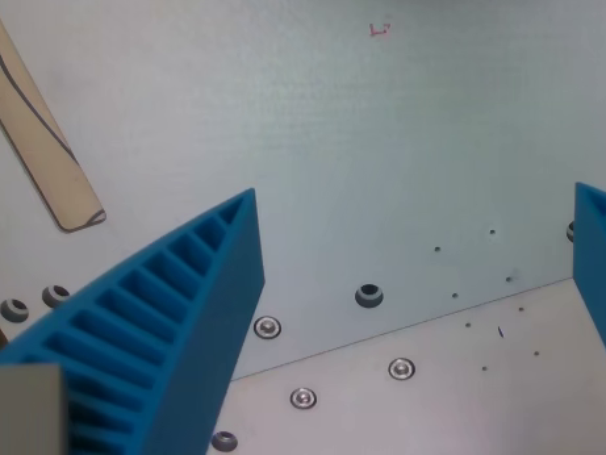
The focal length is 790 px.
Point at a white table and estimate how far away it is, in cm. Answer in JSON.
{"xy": [379, 128], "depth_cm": 34.3}
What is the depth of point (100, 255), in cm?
36.5
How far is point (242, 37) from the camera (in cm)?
32.5
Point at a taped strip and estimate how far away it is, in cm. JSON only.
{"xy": [37, 141], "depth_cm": 34.1}
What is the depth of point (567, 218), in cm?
36.3
